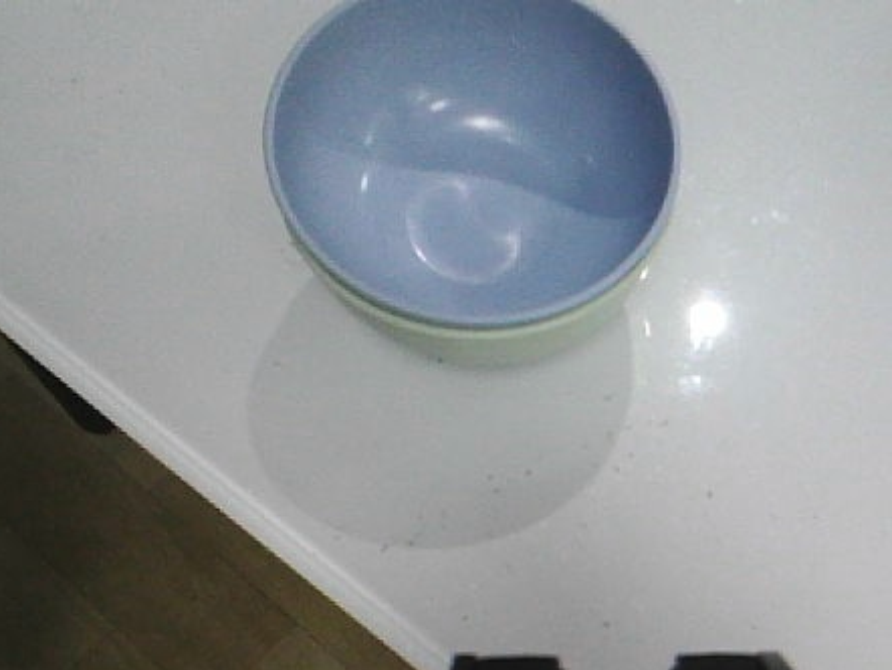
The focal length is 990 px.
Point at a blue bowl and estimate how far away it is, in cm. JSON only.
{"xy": [471, 152], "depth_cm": 38.6}
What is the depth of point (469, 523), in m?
0.348
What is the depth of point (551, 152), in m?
0.384
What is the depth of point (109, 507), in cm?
120.6
